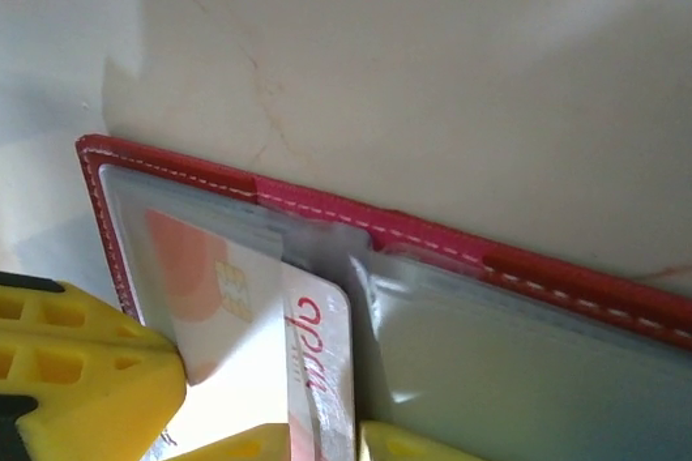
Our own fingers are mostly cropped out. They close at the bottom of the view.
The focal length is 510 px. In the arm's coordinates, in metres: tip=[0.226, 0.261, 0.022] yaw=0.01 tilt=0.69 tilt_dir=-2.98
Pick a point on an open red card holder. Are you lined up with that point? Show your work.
Open red card holder: pixel (424, 237)
Where the gripper would land if it went straight down: (324, 447)
Offset right in the image ~ 0.010 m
Offset up in the image ~ 0.045 m
Image right, in the arm's axes = (cos(yaw), sin(yaw)) = (cos(0.01), sin(0.01)) = (1.000, 0.010)
Image up, in the arm's axes = (-sin(yaw), cos(yaw)) = (-0.010, 1.000)
Move = offset right * image right + offset up * image up = 0.010 * (1.000, 0.010) + 0.045 * (-0.010, 1.000) = (0.010, 0.045) m
Goal = tip + move = (0.226, 0.261) + (0.010, 0.045) = (0.236, 0.306) m
Distance to move = sqrt(0.010**2 + 0.045**2) = 0.046 m
Lined up (within 0.02 m)? 0.046 >= 0.02, so no
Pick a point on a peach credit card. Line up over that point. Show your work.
Peach credit card: pixel (317, 342)
Where the gripper would land if it went straight down: (324, 447)
Offset right in the image ~ -0.003 m
Offset up in the image ~ 0.023 m
Image right, in the arm's axes = (cos(yaw), sin(yaw)) = (cos(0.01), sin(0.01)) = (1.000, 0.010)
Image up, in the arm's axes = (-sin(yaw), cos(yaw)) = (-0.010, 1.000)
Move = offset right * image right + offset up * image up = -0.003 * (1.000, 0.010) + 0.023 * (-0.010, 1.000) = (-0.003, 0.023) m
Goal = tip + move = (0.226, 0.261) + (-0.003, 0.023) = (0.223, 0.284) m
Distance to move = sqrt((-0.003)**2 + 0.023**2) = 0.023 m
Lined up before the move (within 0.02 m)? 0.023 >= 0.02, so no
